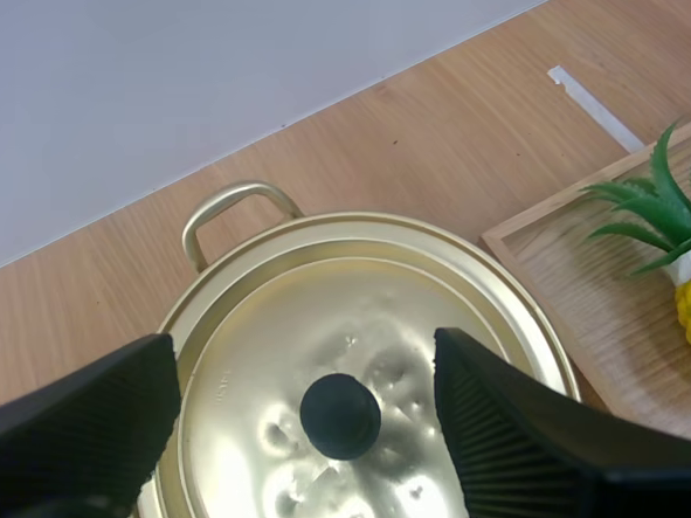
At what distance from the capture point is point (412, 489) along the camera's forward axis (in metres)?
0.158

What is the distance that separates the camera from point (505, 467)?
76 mm

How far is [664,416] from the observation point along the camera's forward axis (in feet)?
0.703

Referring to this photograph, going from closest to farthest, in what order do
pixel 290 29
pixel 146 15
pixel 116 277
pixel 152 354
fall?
1. pixel 152 354
2. pixel 146 15
3. pixel 290 29
4. pixel 116 277

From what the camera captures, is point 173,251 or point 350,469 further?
point 173,251

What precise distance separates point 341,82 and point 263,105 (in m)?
0.059

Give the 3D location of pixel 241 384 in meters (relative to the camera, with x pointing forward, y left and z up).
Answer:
(0.183, 0.042, -0.050)

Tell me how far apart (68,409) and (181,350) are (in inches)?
4.44

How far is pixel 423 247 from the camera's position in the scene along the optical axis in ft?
0.640

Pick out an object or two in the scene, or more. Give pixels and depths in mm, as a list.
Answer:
- looped handle [235, 200]: 198 mm
- small round black knob [340, 414]: 146 mm

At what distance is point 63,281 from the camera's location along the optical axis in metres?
0.297

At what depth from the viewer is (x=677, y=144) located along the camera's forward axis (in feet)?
0.846

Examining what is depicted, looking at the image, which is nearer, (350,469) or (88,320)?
(350,469)

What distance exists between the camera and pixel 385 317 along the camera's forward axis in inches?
7.30

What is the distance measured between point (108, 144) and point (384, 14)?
0.617ft

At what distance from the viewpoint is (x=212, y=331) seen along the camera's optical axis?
195mm

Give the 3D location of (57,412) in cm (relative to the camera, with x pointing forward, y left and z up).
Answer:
(7.6, 4.8, -2.5)

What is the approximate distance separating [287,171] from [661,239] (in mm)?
223
